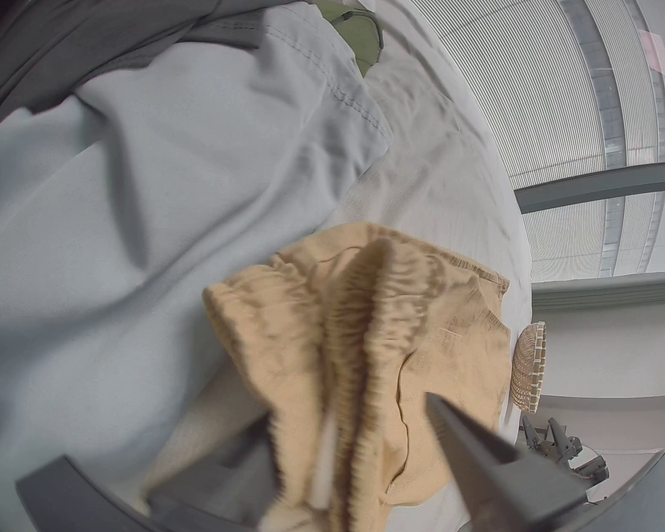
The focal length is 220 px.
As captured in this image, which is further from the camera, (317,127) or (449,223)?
(449,223)

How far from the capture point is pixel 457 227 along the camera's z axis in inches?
10.16

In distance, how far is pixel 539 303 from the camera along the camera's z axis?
132.9 cm

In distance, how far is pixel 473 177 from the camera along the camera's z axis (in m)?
0.338

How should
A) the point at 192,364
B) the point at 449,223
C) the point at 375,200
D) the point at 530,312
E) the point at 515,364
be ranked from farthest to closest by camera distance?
the point at 530,312
the point at 515,364
the point at 449,223
the point at 375,200
the point at 192,364

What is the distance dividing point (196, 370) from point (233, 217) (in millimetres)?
61

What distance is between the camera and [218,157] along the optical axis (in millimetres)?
72

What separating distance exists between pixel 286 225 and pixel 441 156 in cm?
26.5

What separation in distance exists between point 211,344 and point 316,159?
10.7cm

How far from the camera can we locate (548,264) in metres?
1.255

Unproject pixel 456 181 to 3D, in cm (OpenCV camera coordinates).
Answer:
(17.8, -12.9, 28.0)

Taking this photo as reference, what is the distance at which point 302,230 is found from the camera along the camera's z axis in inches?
4.42

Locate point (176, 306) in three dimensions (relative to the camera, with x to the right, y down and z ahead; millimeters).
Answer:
(-55, 13, 67)

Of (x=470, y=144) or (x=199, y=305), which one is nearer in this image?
(x=199, y=305)

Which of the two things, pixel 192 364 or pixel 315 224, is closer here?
pixel 192 364

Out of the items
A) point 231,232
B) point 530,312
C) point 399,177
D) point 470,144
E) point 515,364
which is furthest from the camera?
point 530,312

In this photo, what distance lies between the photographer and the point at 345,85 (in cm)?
12.9

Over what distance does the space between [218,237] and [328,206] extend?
0.064 metres

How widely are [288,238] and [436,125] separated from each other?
0.309 m

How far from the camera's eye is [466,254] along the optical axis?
26.9cm

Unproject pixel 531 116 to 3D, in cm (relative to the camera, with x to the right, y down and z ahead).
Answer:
(98.8, -81.9, 72.1)

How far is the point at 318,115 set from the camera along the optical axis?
121 mm

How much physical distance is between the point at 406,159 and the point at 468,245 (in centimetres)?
16.2
